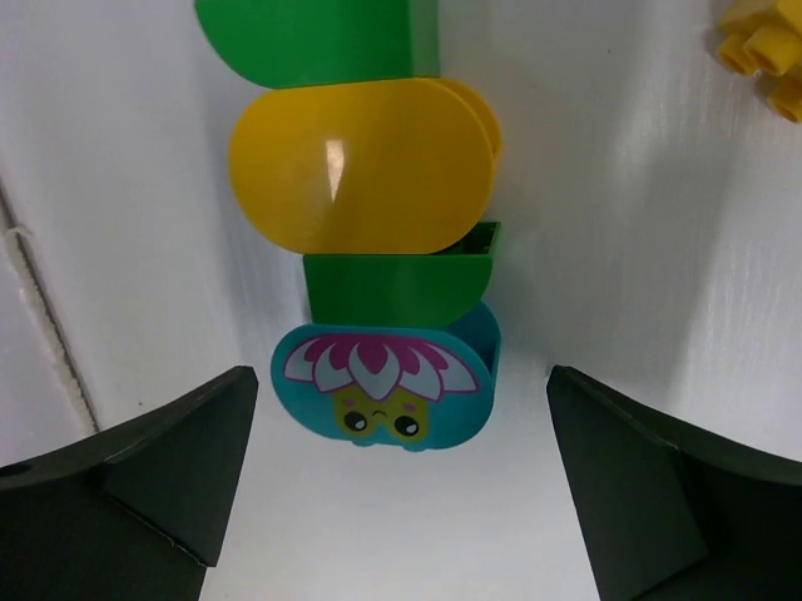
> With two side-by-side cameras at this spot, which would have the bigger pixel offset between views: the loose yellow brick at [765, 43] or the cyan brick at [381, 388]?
The loose yellow brick
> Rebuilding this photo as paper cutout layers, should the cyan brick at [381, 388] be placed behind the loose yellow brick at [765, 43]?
Yes
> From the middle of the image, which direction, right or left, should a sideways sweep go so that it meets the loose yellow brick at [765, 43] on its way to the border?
Right
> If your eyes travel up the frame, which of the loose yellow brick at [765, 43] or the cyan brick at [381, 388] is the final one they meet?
The loose yellow brick
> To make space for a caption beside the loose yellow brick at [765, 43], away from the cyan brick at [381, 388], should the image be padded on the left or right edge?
Right
